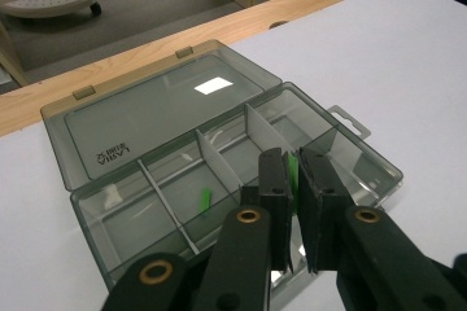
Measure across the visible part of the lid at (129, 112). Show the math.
Actual size ≈ 19.9 cm
Edges: (54, 150), (241, 57)
Apparent size = sqrt((241 - 54)^2 + (150 - 57)^2) = 209 px
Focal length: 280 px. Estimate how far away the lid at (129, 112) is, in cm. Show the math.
Depth = focal length * actual size / apparent size = 280 * 19.9 / 209 = 26.7 cm
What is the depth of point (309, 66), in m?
0.336
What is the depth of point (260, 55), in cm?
34.9
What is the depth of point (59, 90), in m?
0.335
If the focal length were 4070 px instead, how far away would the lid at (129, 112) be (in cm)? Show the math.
Depth = focal length * actual size / apparent size = 4070 * 19.9 / 209 = 387.5 cm
